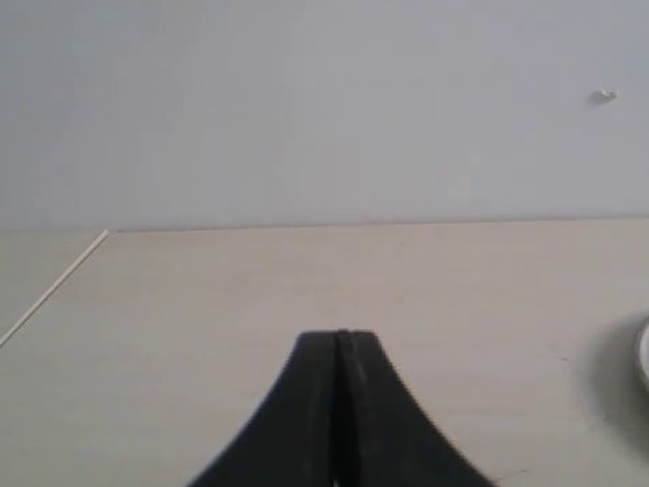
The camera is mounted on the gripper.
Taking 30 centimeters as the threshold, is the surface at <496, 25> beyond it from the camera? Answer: Yes.
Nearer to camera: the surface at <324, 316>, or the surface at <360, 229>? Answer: surface at <324, 316>
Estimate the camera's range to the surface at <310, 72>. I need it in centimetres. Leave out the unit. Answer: 63.3
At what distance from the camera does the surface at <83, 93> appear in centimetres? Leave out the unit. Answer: 67.1
